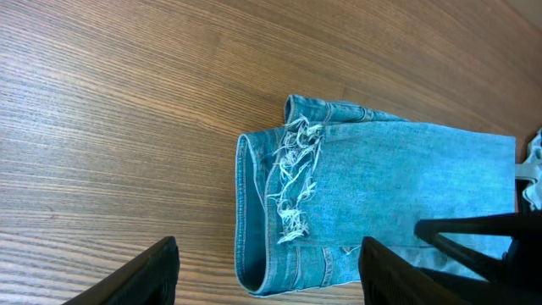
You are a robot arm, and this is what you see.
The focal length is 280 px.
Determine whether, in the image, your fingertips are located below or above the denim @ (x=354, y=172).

below

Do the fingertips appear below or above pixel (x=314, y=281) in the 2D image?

above

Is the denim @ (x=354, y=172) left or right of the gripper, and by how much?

right: 8.6 centimetres

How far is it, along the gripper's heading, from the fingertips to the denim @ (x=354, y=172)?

17.6 centimetres

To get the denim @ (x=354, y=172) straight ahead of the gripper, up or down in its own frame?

down

